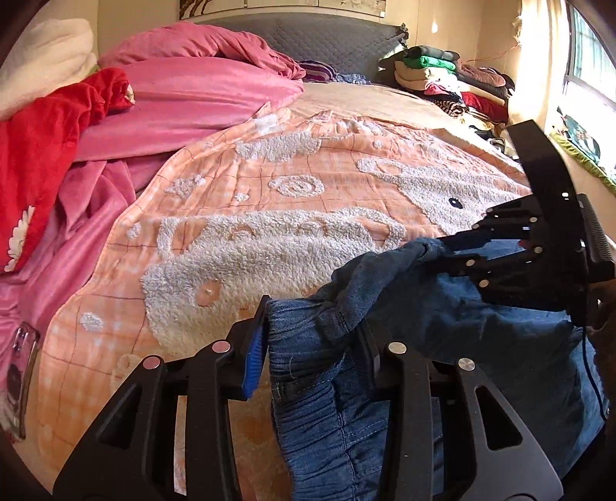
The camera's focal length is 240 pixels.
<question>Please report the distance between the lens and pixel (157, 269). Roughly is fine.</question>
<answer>Somewhere near 18 centimeters.</answer>
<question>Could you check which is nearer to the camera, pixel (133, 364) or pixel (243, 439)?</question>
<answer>Pixel (243, 439) sits closer.</answer>
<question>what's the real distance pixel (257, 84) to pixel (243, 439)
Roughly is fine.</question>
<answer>I'd say 68 centimeters.</answer>
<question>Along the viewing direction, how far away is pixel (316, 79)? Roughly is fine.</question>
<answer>It's roughly 126 centimeters from the lens.</answer>
